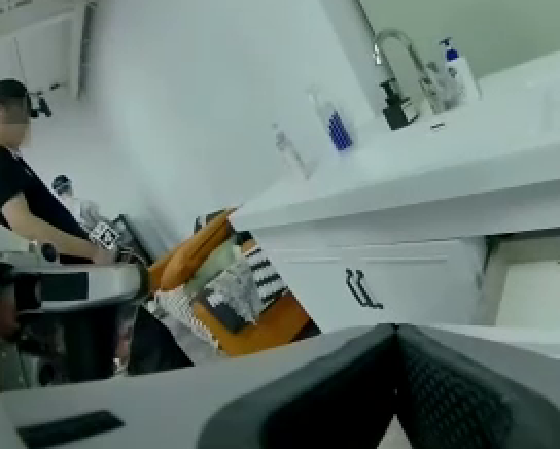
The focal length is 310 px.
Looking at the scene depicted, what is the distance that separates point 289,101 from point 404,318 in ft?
2.97

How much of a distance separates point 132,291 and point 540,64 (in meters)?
0.84

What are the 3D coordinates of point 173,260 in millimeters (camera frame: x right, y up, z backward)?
(-585, -201, -1819)

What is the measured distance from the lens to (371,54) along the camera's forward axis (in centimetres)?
94.8

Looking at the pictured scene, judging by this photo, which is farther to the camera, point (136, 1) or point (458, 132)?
point (136, 1)

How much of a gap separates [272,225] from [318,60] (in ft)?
2.00

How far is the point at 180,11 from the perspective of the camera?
1407 mm

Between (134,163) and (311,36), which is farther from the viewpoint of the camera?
(134,163)

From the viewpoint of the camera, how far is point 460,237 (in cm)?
43.6

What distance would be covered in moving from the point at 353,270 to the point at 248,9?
3.413ft

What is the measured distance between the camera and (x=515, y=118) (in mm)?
432

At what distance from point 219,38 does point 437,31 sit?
3.119ft

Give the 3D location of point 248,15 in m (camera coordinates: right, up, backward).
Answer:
(-0.175, 0.788, -1.088)

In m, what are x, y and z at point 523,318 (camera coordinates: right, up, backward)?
(0.358, -0.165, -0.379)

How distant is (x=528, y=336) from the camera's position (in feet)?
0.83

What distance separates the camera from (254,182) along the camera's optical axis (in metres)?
1.75

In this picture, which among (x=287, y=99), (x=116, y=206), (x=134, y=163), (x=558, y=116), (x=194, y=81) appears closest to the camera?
(x=558, y=116)

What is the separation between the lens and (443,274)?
51.1cm

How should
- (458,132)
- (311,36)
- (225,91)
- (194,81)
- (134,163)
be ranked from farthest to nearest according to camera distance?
1. (134,163)
2. (194,81)
3. (225,91)
4. (311,36)
5. (458,132)

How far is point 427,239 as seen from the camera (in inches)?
19.21

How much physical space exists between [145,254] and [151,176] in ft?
4.34

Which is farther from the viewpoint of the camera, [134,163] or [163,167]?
[134,163]

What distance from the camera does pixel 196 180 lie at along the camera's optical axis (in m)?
2.34
